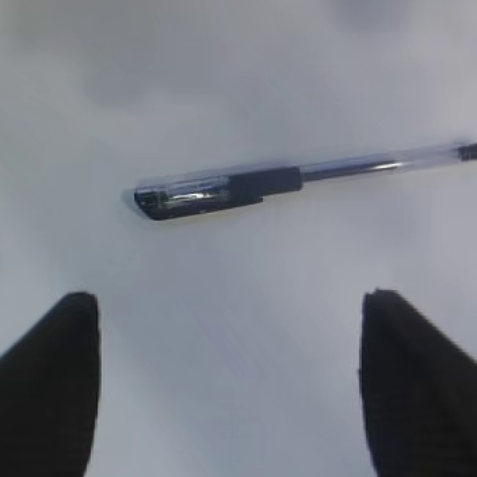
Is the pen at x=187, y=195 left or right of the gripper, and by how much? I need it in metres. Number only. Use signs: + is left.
0.016
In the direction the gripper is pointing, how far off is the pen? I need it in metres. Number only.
0.140
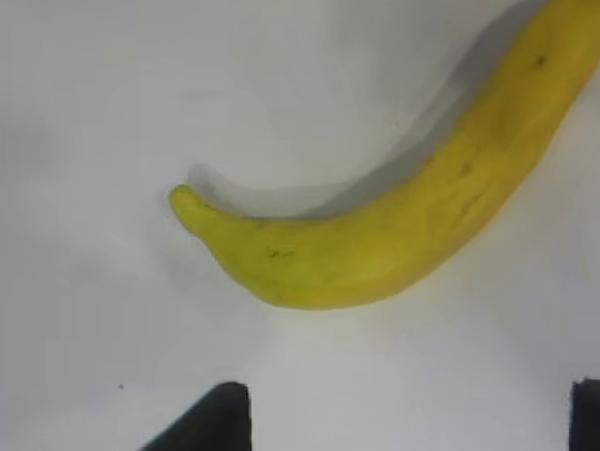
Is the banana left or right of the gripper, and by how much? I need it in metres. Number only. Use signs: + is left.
0.018
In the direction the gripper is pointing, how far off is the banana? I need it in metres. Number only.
0.125
